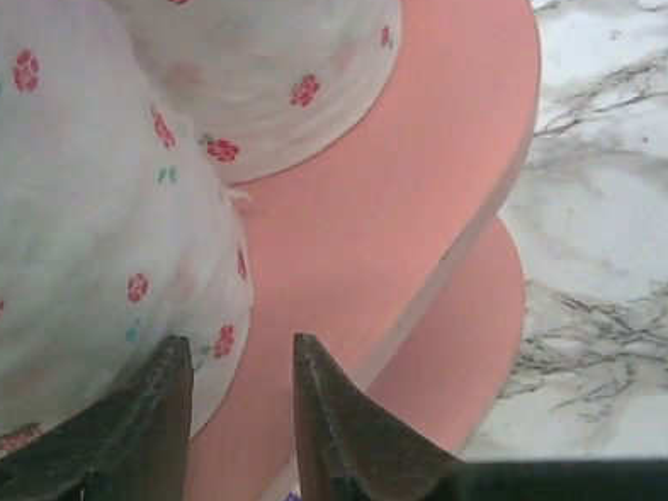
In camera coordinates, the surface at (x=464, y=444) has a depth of 34 cm.
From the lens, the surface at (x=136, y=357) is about 14 cm away.
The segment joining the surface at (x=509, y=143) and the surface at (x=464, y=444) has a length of 20 cm.
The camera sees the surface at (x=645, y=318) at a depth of 36 cm.
